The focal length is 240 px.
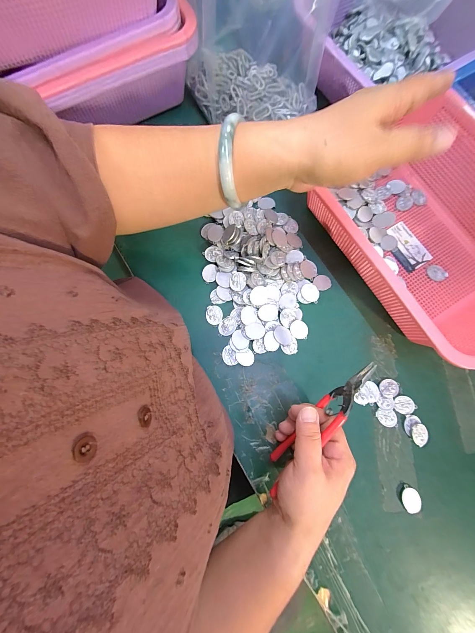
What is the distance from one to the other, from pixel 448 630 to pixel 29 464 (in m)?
0.431

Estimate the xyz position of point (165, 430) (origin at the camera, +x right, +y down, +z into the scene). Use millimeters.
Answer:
(-51, 81, 171)

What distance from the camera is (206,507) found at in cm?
16.9

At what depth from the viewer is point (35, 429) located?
0.121 m

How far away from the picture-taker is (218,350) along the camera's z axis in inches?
11.98

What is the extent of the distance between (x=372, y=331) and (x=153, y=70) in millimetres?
432

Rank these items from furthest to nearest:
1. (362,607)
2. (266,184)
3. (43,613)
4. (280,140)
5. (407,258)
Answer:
(407,258), (362,607), (266,184), (280,140), (43,613)

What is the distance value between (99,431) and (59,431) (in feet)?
0.067

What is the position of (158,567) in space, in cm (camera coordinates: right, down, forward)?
(-4.3, 13.6, 13.0)

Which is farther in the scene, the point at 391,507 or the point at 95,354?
the point at 391,507

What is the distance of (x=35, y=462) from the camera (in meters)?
0.119

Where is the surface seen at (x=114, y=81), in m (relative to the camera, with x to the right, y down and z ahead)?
(-0.146, -0.279, 0.286)

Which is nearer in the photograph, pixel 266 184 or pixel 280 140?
pixel 280 140

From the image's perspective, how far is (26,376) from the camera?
121 mm

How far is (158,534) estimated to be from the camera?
13.6cm

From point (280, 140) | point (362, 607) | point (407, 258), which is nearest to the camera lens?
point (280, 140)

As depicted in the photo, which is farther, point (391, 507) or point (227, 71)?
point (227, 71)

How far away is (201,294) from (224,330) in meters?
0.057

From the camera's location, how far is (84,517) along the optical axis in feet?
0.400

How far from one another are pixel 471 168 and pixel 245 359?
39.0 cm

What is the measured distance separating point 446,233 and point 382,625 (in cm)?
47.8

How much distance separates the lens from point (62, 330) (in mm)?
141

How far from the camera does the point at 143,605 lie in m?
0.120
